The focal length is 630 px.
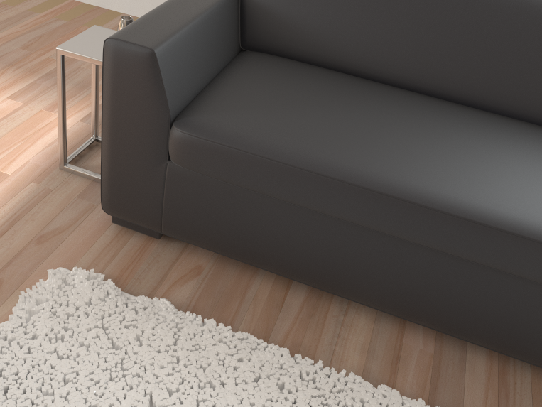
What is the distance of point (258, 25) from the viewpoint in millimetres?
2042

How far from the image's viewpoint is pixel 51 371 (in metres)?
1.51

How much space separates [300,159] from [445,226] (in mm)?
388

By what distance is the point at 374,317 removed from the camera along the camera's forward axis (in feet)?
6.10

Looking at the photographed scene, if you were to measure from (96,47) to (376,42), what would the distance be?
2.94ft

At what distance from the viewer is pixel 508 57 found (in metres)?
1.89

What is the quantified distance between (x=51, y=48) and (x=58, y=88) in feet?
3.47

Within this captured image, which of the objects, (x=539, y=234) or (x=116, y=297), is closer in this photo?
(x=539, y=234)

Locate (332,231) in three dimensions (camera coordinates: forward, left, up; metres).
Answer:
(1.70, -0.16, -0.07)

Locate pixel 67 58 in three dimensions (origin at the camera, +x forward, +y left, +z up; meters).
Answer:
(2.84, 0.96, 0.68)

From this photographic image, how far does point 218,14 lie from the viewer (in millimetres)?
1911

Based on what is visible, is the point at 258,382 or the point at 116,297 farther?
the point at 116,297

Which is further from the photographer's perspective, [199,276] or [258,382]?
[199,276]

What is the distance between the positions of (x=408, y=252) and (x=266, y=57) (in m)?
0.81

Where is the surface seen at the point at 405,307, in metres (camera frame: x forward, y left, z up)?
(1.76, -0.36, -0.28)

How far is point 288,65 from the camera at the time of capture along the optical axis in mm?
2009

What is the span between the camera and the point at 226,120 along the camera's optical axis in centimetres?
168

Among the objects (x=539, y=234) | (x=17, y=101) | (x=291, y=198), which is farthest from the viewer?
(x=17, y=101)

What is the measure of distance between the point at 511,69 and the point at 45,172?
1565mm

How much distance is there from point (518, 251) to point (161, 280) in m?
0.96

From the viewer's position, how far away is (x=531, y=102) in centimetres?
190

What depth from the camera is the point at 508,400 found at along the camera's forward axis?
1.71 m

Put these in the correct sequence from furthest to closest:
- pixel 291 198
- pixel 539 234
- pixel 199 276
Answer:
pixel 199 276 > pixel 291 198 > pixel 539 234
